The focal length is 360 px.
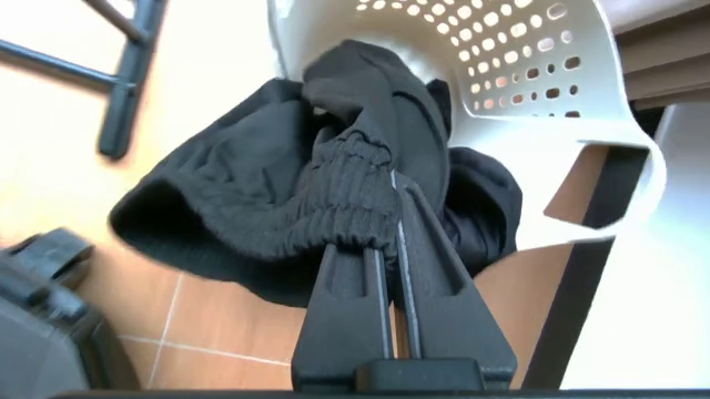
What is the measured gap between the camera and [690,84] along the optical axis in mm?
551

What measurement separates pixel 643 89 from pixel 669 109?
0.616 ft

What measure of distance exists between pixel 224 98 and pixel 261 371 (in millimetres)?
537

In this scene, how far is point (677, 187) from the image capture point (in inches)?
26.94

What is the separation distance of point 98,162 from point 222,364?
43.7 centimetres

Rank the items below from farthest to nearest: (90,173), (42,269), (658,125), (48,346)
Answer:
(658,125), (90,173), (42,269), (48,346)

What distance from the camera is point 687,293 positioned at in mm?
622

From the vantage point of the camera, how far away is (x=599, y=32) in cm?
42.0

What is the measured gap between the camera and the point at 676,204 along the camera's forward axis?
2.226 ft

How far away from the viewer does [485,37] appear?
0.571 metres

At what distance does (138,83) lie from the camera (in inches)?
23.25

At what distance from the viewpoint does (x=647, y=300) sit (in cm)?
67.8

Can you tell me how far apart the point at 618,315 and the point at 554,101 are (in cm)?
49.5

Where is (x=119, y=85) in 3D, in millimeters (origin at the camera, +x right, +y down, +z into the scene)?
(-375, -185, 569)

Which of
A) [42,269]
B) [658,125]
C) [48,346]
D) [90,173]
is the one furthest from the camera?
[658,125]

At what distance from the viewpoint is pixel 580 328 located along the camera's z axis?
2.561 feet

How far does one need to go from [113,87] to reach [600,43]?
695 mm

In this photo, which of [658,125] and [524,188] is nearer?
[524,188]

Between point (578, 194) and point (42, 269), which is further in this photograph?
point (578, 194)

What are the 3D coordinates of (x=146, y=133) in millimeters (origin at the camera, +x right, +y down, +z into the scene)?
(-359, -118, 621)

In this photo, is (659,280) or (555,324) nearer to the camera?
(659,280)

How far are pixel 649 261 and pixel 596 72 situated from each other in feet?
1.520

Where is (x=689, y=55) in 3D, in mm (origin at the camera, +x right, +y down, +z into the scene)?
(466, -203, 500)
